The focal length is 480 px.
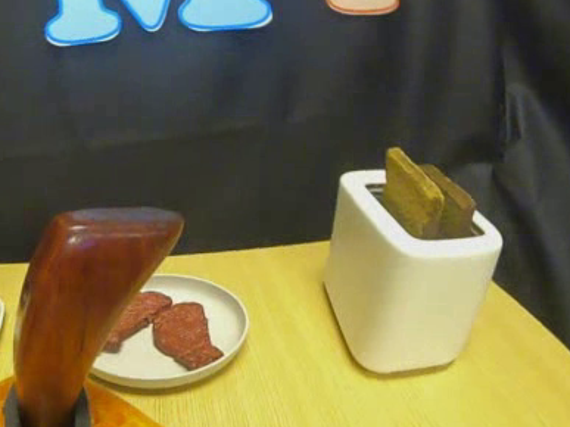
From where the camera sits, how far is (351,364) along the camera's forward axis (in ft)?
1.630

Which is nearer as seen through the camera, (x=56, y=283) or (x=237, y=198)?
(x=56, y=283)

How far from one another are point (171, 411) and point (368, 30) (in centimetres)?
78.1

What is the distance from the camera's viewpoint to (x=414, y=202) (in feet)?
1.483

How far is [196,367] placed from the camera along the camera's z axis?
0.450m

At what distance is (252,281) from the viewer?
64.7 centimetres

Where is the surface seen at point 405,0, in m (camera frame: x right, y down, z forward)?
(0.297, -0.452, 0.864)

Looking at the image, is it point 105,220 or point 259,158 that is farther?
point 259,158

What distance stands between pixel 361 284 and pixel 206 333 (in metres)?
0.178

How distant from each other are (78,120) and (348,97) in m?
0.491

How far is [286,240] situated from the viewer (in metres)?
0.909

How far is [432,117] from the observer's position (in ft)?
3.086

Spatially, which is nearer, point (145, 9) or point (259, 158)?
point (145, 9)

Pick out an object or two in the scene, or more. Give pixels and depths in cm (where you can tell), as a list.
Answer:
- counter (430, 424)
- dark wooden spoon (77, 306): 9.2 cm

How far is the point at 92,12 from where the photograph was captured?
62.3 cm

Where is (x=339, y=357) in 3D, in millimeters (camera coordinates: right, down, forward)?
(74, 174, 508)

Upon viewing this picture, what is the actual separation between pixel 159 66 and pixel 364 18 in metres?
0.418

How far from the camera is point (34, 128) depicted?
2.108ft
